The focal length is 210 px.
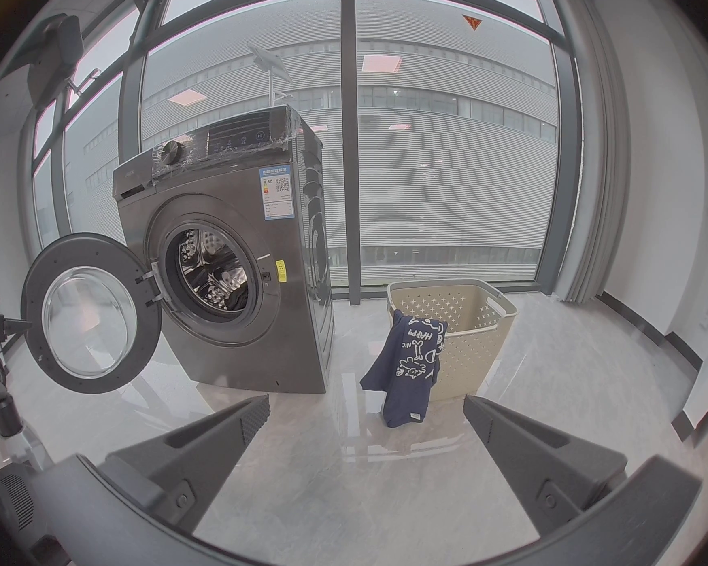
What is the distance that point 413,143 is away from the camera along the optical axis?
1.034 m

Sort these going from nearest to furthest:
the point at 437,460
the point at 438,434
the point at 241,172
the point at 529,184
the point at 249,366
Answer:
1. the point at 241,172
2. the point at 437,460
3. the point at 438,434
4. the point at 249,366
5. the point at 529,184

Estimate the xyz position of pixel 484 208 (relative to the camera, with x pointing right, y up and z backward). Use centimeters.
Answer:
(83.6, 48.9, -117.9)

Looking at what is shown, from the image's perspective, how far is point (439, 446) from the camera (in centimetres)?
49.2

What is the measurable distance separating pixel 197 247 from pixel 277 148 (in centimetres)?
65.8

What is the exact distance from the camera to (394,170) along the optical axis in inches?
43.31

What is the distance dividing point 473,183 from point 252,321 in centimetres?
137.4

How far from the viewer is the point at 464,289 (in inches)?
28.45

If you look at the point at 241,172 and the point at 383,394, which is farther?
the point at 383,394

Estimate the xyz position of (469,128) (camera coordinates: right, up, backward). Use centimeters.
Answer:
(67.6, 92.9, -97.8)

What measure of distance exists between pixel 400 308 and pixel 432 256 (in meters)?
0.723

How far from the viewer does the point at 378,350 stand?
2.963 feet

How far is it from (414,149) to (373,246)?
0.627 m

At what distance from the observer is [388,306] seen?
2.037ft

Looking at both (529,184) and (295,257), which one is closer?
(295,257)

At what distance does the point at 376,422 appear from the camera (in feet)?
1.932

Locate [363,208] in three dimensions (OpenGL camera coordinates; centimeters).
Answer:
(5.3, 43.9, -119.4)

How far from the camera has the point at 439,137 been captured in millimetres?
1013

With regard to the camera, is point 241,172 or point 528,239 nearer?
point 241,172

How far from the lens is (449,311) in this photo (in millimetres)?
761

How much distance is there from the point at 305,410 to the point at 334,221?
0.937 meters

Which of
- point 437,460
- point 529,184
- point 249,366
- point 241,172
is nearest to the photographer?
point 241,172

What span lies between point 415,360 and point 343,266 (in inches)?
34.63
